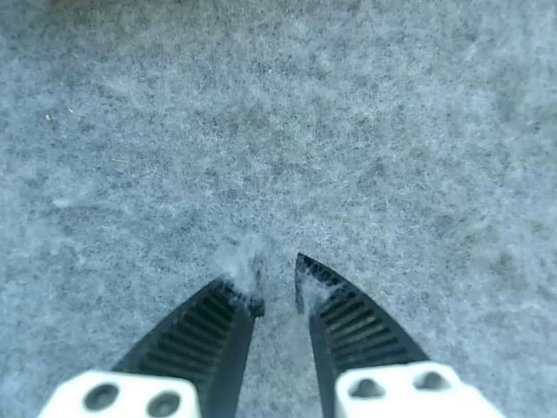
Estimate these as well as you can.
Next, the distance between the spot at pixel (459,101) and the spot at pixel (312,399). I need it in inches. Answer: The straight-line distance between the spot at pixel (459,101) and the spot at pixel (312,399) is 4.4 inches.
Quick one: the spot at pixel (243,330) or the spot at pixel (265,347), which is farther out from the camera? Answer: Given the spot at pixel (265,347) and the spot at pixel (243,330), the farther one from the lens is the spot at pixel (265,347).
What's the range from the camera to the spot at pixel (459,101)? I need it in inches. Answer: The spot at pixel (459,101) sits 5.3 inches from the camera.
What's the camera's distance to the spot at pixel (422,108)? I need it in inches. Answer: From where the picture was taken, the spot at pixel (422,108) is about 5.3 inches away.
